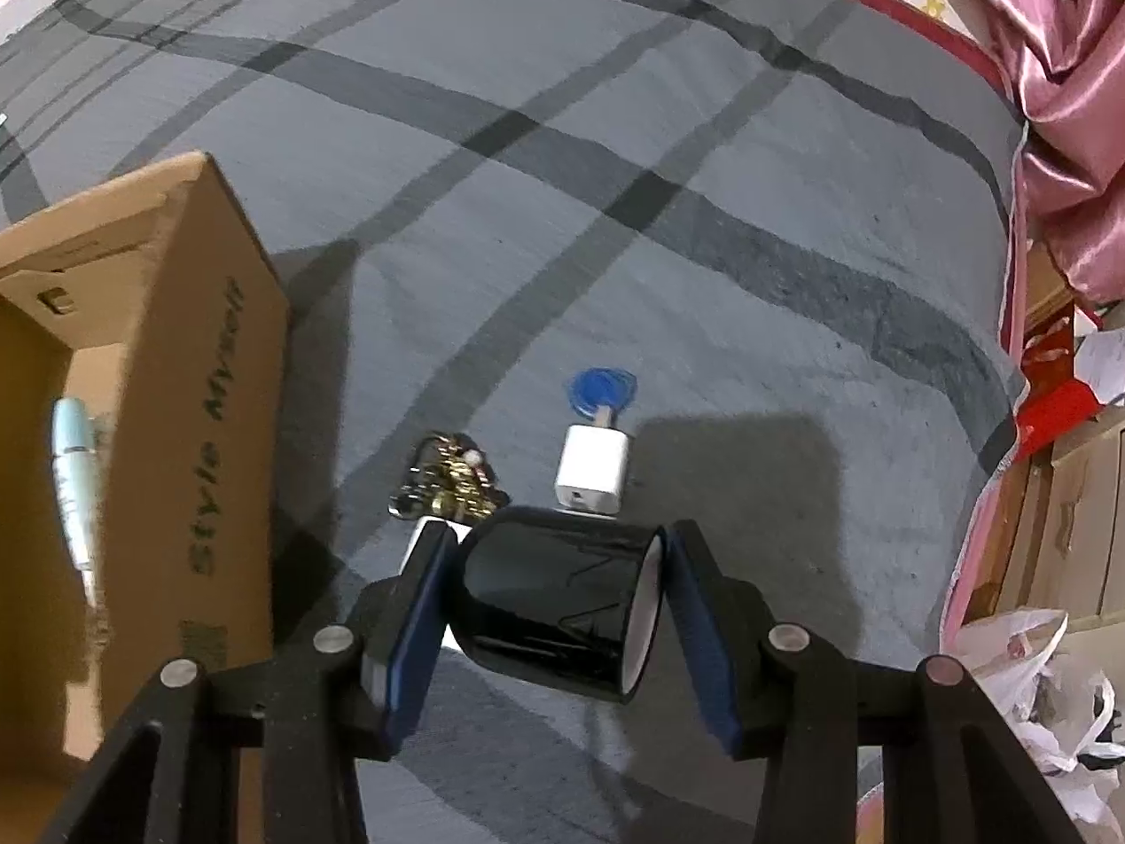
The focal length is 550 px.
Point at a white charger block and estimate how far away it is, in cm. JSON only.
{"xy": [589, 484], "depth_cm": 22.7}
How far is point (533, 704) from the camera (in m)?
0.195
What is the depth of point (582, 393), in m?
0.265
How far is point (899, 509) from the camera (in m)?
0.228
